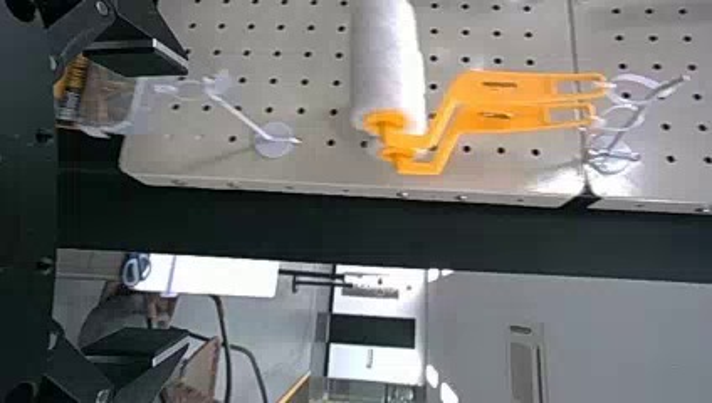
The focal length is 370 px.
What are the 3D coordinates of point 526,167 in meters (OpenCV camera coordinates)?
(0.138, -0.027, 0.304)

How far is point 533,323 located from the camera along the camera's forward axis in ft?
9.314

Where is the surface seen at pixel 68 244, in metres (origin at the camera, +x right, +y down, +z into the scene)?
(-0.274, 0.042, 0.337)

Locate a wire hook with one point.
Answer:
[618, 145]

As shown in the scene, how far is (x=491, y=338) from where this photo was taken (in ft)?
9.551

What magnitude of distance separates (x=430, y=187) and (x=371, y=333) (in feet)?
10.680

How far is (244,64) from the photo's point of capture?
337 millimetres

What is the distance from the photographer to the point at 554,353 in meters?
2.773

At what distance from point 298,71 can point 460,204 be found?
7.55 inches

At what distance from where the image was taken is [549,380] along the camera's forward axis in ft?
9.080

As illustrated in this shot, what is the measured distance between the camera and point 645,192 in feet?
0.975

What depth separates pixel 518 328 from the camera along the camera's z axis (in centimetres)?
286.5

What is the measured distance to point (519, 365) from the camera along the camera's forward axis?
9.351 ft

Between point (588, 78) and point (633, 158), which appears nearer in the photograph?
point (588, 78)

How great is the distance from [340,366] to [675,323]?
2.702 metres

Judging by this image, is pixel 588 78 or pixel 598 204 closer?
pixel 588 78

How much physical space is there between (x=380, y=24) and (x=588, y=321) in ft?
10.598
